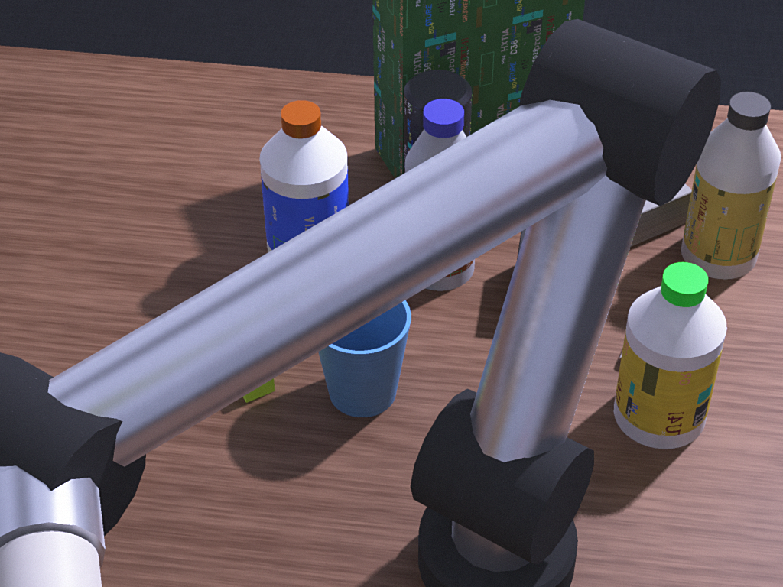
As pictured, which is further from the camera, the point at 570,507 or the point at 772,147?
the point at 772,147

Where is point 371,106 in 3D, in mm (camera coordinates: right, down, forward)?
(-18, -170, 1362)

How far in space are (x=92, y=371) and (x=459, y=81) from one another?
1.580 feet

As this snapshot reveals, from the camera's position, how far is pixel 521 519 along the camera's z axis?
89.7 cm

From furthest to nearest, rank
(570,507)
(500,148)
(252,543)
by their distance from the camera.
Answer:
(252,543) → (570,507) → (500,148)

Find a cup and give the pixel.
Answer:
[368, 370]

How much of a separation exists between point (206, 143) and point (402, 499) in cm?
42.8

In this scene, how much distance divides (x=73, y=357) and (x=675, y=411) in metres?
0.455

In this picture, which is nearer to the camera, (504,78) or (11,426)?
(11,426)

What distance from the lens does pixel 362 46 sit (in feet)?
8.498

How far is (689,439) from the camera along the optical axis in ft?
3.544

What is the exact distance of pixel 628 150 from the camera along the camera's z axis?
80.9 centimetres

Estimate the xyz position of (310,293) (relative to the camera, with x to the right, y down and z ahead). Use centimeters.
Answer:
(-4.3, 0.0, 79.3)

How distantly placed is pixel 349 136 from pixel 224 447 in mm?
363

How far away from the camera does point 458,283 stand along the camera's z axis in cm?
119.5

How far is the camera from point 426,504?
946 mm

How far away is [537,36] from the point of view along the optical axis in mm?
1223

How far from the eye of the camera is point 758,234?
3.872 ft
